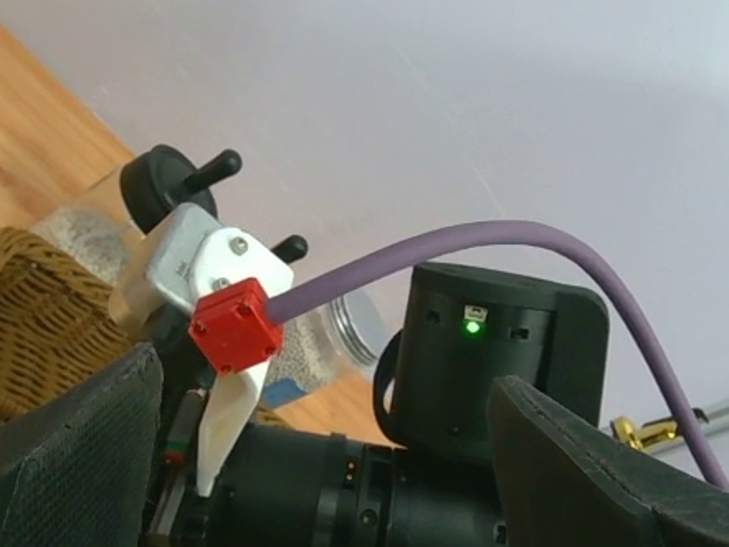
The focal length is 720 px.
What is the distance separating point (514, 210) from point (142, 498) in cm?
59.8

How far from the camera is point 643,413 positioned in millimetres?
924

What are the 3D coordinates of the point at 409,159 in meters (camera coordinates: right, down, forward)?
(0.038, -0.100, 0.635)

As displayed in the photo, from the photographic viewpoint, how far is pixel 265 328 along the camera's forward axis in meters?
0.181

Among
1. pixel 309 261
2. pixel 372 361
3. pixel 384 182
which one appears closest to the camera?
pixel 372 361

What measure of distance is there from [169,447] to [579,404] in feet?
0.436

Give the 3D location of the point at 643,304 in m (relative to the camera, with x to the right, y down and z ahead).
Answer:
(0.302, 0.035, 0.785)

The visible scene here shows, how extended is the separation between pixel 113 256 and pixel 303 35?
0.233 meters

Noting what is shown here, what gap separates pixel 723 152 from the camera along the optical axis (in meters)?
0.659

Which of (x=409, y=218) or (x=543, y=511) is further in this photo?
(x=409, y=218)

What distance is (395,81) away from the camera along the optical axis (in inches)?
23.02

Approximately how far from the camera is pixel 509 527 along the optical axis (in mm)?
131

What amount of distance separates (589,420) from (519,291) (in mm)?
48

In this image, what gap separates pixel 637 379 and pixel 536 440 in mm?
822

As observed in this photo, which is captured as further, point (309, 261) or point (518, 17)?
point (309, 261)

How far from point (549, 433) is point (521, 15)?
50.5 cm

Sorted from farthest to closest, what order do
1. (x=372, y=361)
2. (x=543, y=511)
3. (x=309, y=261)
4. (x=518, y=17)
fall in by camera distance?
(x=309, y=261) → (x=518, y=17) → (x=372, y=361) → (x=543, y=511)

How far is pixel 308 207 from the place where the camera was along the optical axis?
25.97 inches

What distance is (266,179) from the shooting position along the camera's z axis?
2.089 feet

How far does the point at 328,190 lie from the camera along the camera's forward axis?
0.650 meters

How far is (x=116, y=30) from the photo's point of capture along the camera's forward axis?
0.534 m

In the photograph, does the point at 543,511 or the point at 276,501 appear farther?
the point at 276,501

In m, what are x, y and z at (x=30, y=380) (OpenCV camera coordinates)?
(-0.185, 0.059, 0.383)
